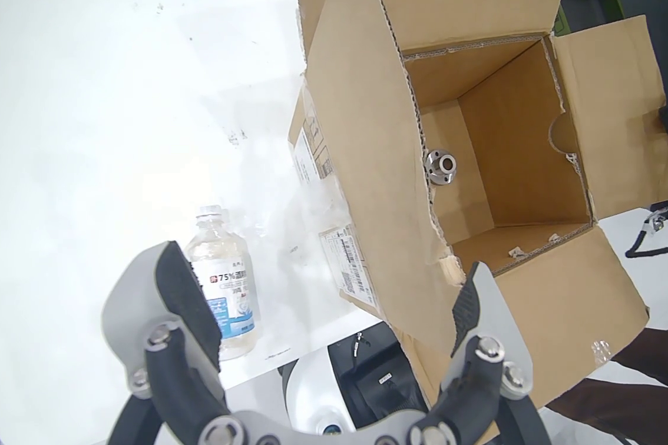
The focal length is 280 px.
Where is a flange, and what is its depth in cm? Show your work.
Location: (441, 166)
Edge pixels: (440, 149), (440, 186)
Apparent size = 186 - 149 = 37 px
Actual size ≈ 5.6 cm
Distance from the camera = focal length × actual size / apparent size = 280 × 5.6 / 37 = 42.4 cm
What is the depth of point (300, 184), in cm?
39.5
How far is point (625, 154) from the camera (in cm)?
32.0
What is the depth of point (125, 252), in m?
0.34
